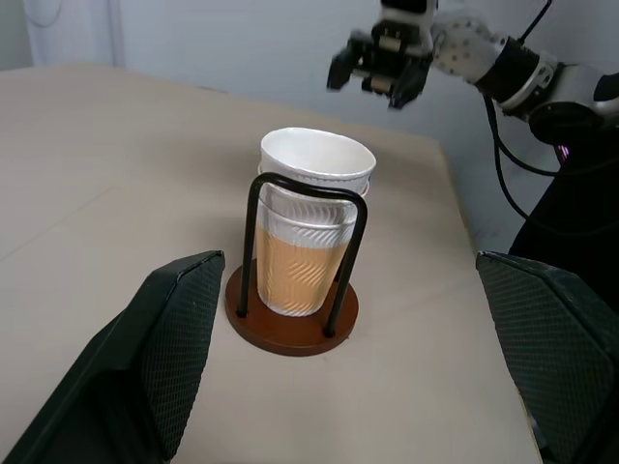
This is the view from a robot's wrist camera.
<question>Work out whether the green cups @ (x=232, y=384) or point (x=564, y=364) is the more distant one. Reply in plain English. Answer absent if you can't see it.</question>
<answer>absent</answer>
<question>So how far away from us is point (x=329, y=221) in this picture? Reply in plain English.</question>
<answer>Roughly 22.7 cm.</answer>
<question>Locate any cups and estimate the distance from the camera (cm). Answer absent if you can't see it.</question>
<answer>(x=307, y=233), 22.9 cm</answer>
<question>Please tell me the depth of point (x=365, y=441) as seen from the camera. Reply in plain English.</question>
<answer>The camera is 22.4 cm from point (x=365, y=441).</answer>
